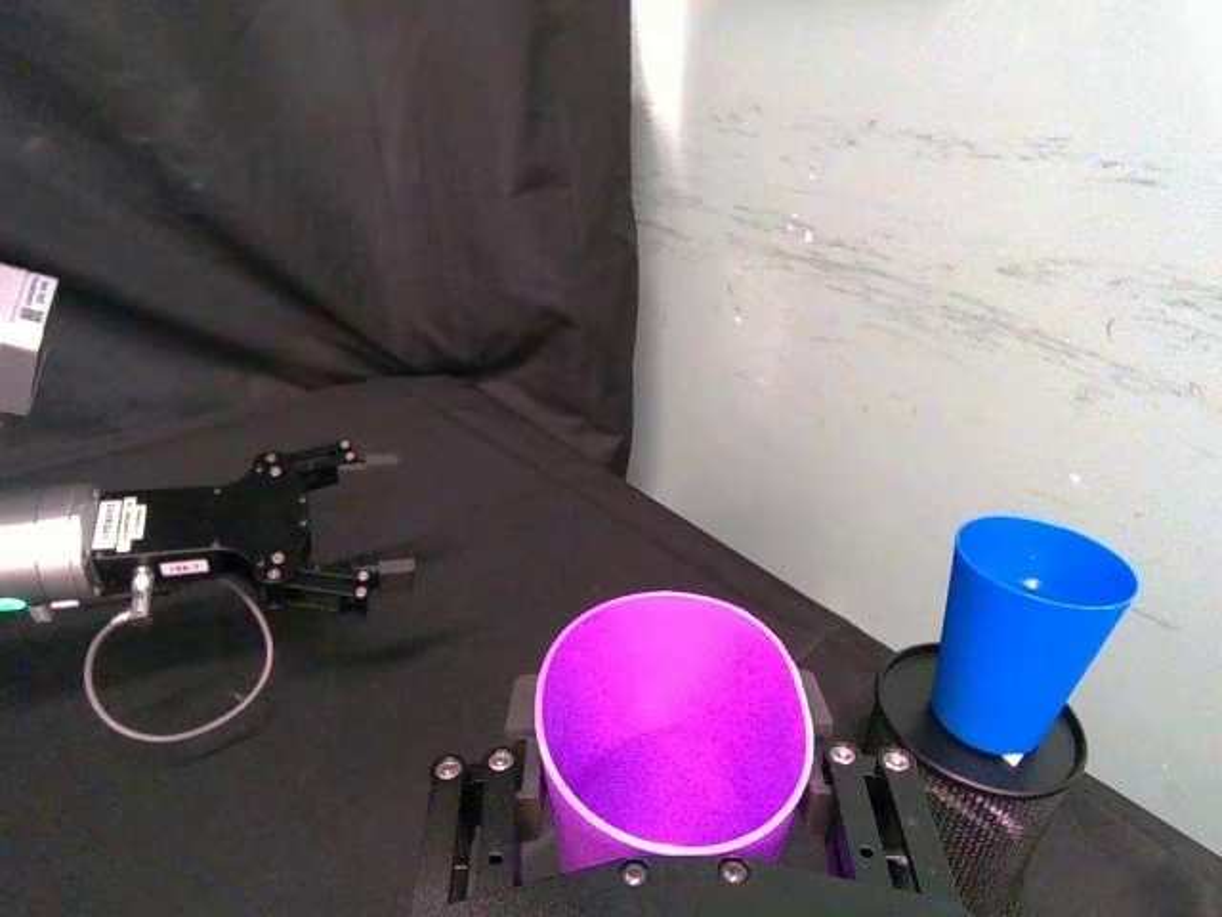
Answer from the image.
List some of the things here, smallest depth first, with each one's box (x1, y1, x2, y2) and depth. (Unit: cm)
- blue plastic cup: [932, 516, 1138, 755]; 26.0 cm
- black mesh cylinder: [865, 644, 1086, 917]; 29.1 cm

